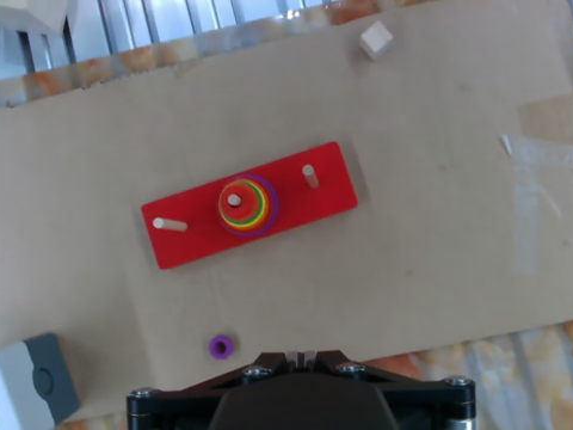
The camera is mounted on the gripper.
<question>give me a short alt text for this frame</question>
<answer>Overhead view of a ring-stacking peg toy on a brown work surface, with a gripper at the bottom edge.</answer>
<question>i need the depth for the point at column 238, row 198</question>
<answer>Depth: 41cm.</answer>
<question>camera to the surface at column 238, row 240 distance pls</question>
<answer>Roughly 47cm.</answer>
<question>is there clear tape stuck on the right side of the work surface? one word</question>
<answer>Yes</answer>
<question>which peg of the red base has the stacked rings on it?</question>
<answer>the middle peg</answer>
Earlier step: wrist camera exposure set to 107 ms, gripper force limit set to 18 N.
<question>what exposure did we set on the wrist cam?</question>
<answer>107 ms</answer>
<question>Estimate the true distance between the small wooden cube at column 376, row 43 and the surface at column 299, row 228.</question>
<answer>17cm or so.</answer>
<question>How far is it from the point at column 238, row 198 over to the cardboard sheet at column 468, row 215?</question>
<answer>Looks like 20cm.</answer>
